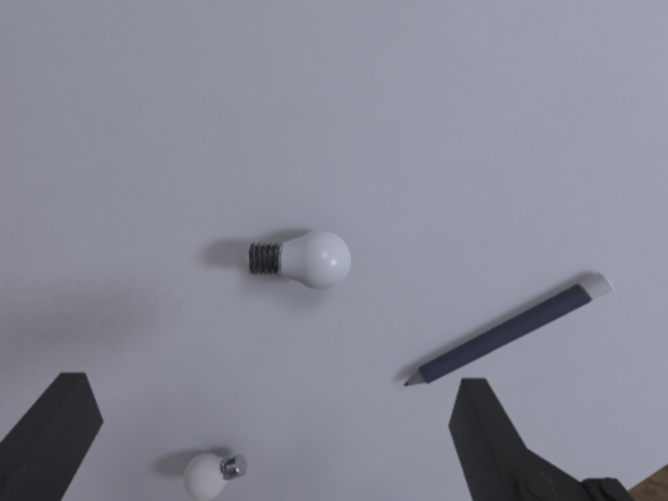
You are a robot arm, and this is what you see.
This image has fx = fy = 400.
Q1. Can you tell how far the marker at [514, 329] is from the camera?
A1. 22.6 cm.

Q2. Which lies at the greater depth: the bulb at [302, 259] or the spot at [102, 462]?
A2. The spot at [102, 462].

Q3. Can you tell how far the spot at [345, 437] is from the camera?
A3. 28.6 cm.

Q4. Need to know the nearer one: the spot at [234, 131] or the spot at [247, 348].
A4. The spot at [234, 131].

Q5. please estimate depth for the spot at [319, 329]
A5. 23.8 cm.

